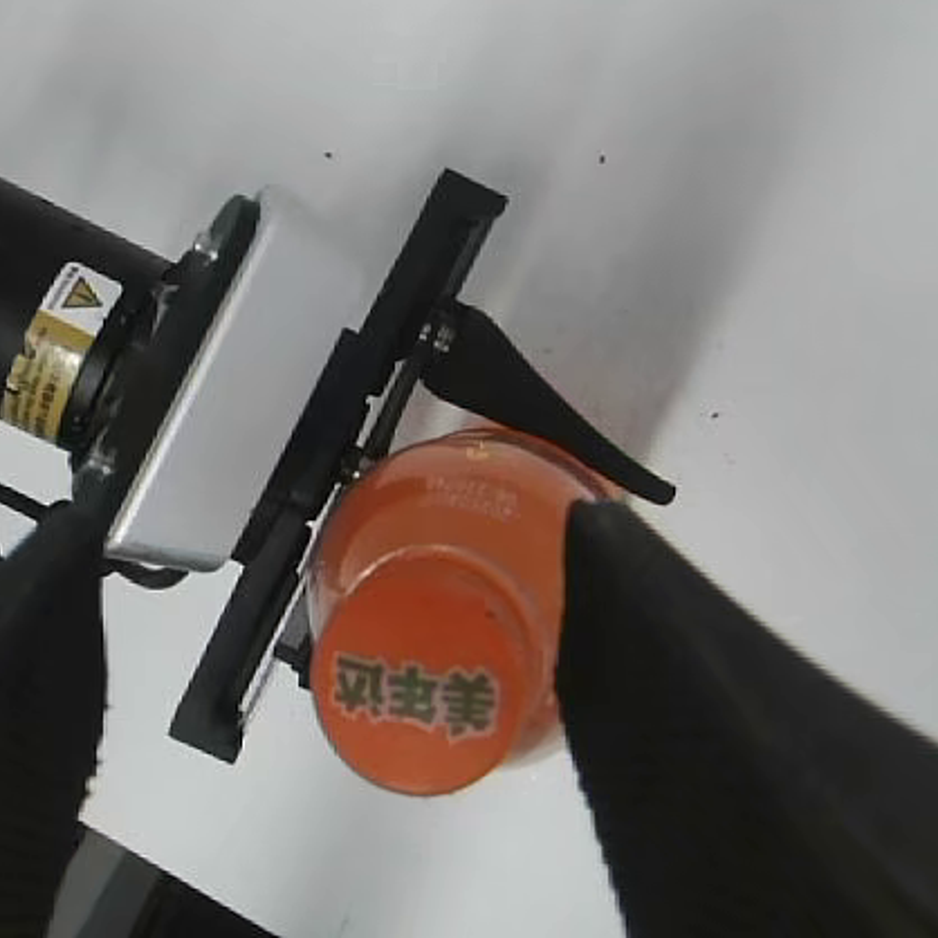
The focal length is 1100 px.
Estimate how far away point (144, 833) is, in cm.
41.6
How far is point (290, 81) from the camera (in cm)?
40.4
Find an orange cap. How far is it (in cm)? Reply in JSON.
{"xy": [422, 690], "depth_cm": 14.4}
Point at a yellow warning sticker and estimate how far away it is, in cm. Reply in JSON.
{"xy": [68, 319], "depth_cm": 25.7}
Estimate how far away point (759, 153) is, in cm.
36.3
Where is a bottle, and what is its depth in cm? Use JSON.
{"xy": [438, 557], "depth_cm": 15.7}
